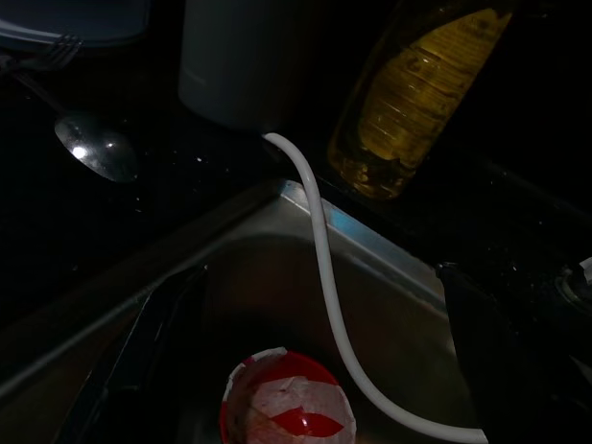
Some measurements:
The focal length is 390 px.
What is the distance between the camera and the bowl at column 288, row 416, in centimetres?
36.9 cm
If you measured straight from the bowl at column 288, row 416 to pixel column 232, row 441 with a ruler, what would you get, in centimetres?
7.0 cm
Distance from camera to pixel column 69, row 294: does it exceed 40 cm?
Nope
Determine the distance from pixel column 218, row 105 to pixel column 69, row 294. I need it in centimetres.
18.9 cm
Estimate how far pixel column 237, row 229 lies from pixel column 105, row 326 in the physical scene. I need it in centimetres.
11.4 cm
Please estimate how far pixel column 301, row 268 lies from pixel column 489, row 173. I need it in centimetres.
19.2 cm
Is it pixel column 489, row 173 or pixel column 105, row 326 that's closer to the camera?
Pixel column 105, row 326
